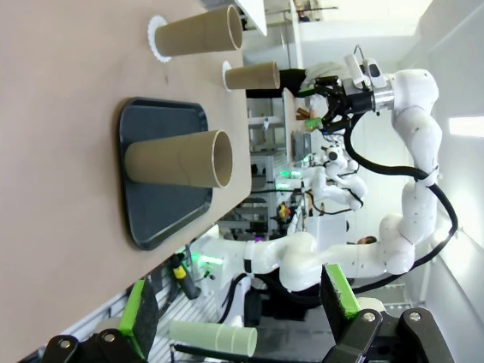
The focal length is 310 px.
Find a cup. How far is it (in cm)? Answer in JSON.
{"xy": [196, 159], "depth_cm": 42.2}
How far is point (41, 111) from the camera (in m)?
0.326
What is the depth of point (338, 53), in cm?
368.0
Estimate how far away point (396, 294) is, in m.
3.998
